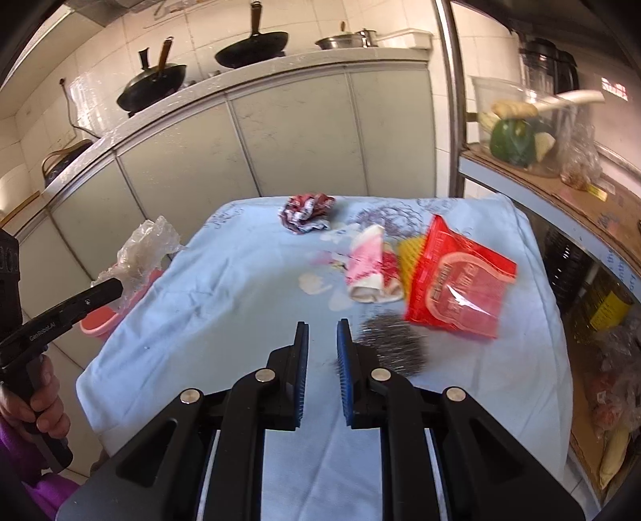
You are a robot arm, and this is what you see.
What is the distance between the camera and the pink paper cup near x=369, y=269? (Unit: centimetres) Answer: approximately 21.9 centimetres
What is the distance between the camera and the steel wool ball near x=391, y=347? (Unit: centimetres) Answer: approximately 19.0 centimetres
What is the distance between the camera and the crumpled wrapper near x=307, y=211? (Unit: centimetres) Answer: approximately 31.1 centimetres
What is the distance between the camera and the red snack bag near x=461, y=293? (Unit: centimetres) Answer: approximately 15.9 centimetres
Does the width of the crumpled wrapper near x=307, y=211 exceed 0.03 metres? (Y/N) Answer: Y
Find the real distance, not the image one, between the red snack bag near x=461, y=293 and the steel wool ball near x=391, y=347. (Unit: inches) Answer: approximately 2.8 inches
